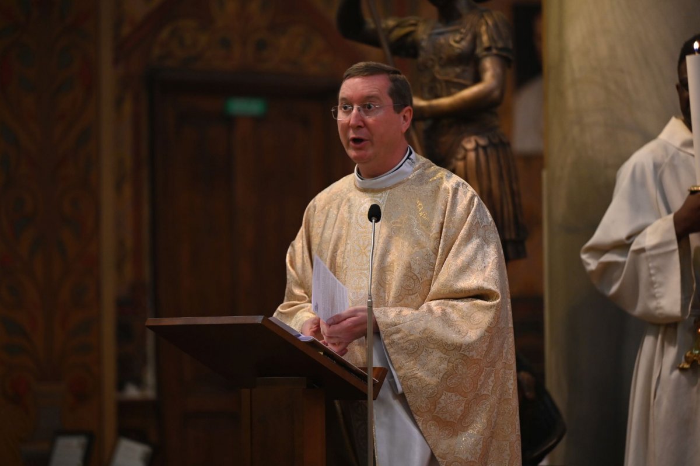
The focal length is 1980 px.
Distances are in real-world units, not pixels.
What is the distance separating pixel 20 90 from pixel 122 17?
2391 mm

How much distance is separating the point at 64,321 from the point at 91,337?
0.20m

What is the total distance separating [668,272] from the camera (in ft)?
23.2

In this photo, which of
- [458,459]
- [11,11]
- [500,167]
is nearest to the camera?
[458,459]

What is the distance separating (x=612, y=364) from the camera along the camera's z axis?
867 cm

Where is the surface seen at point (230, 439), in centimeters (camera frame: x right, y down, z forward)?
(-88, 151, 1443)

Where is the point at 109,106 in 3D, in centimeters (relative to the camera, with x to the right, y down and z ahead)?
(-146, -77, 1202)

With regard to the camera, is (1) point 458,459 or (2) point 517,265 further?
(2) point 517,265

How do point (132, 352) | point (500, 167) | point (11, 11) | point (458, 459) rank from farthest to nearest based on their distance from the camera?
point (132, 352) > point (11, 11) > point (500, 167) > point (458, 459)

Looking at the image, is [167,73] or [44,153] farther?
[167,73]

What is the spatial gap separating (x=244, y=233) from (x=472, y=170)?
6844 millimetres

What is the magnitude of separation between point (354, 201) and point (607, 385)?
8.20 feet

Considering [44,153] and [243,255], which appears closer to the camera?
[44,153]

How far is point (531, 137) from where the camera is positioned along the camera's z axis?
1537 cm

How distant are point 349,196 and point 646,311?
1.26 meters

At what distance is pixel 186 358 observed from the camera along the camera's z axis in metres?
14.4

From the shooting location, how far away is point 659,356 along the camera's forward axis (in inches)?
283

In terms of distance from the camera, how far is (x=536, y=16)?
1545 cm

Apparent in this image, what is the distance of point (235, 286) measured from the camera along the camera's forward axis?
49.2ft

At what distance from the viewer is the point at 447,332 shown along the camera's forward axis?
5.81 meters

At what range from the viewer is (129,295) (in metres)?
13.9

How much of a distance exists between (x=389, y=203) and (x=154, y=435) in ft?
24.4

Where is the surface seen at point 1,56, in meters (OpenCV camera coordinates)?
(-2.06, -1.04, 11.66)
